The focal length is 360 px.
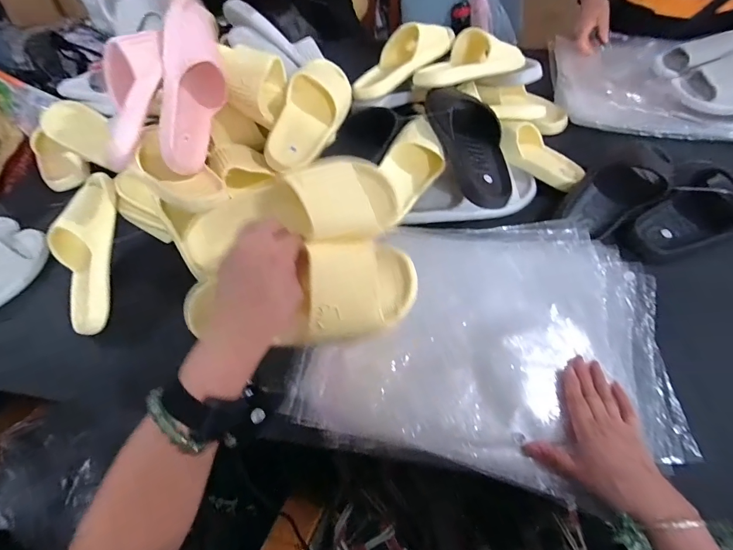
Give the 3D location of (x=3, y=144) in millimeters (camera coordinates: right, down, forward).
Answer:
(-752, -270, 748)

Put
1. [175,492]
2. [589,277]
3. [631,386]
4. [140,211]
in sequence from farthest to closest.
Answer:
[140,211]
[589,277]
[631,386]
[175,492]

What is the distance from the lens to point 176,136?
19.64 inches

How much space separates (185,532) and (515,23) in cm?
178.8

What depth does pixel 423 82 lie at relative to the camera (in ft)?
2.135

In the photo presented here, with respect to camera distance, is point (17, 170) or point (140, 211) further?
point (17, 170)

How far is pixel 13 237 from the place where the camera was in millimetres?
654

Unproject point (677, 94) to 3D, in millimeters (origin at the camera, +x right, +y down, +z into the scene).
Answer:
(590, -342, 684)

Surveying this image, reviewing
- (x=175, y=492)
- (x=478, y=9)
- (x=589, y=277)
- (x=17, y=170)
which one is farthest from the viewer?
(x=478, y=9)

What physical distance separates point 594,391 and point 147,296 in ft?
2.111

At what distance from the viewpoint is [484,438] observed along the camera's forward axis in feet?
1.419

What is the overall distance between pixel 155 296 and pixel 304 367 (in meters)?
0.273

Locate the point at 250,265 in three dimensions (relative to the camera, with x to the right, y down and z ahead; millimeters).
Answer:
(-107, -9, 335)

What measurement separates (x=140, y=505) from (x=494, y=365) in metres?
0.403

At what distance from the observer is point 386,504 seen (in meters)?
0.578

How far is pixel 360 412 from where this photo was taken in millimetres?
448

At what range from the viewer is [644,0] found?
2.707ft

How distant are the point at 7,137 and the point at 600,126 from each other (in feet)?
3.926

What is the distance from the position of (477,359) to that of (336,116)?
450 millimetres

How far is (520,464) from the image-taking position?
1.375 feet

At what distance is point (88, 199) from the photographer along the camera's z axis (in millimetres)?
555

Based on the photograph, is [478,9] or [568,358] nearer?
[568,358]

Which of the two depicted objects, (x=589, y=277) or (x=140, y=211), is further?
(x=140, y=211)
